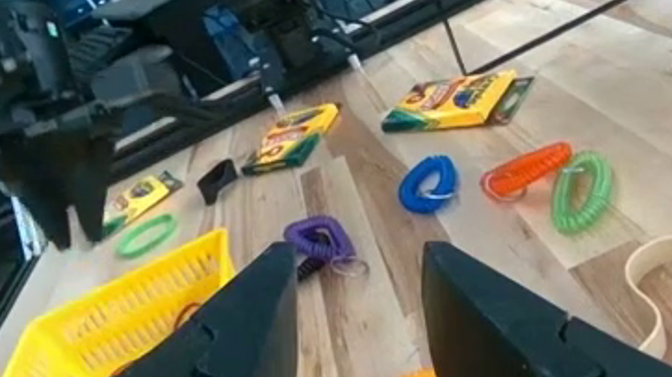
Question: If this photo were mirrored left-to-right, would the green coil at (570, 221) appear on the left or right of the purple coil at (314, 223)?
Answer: Left.

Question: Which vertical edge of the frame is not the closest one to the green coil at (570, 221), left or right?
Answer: Left.

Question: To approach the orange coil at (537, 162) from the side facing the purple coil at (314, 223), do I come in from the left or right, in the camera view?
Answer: Left.

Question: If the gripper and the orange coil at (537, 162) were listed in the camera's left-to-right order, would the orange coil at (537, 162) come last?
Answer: Yes.

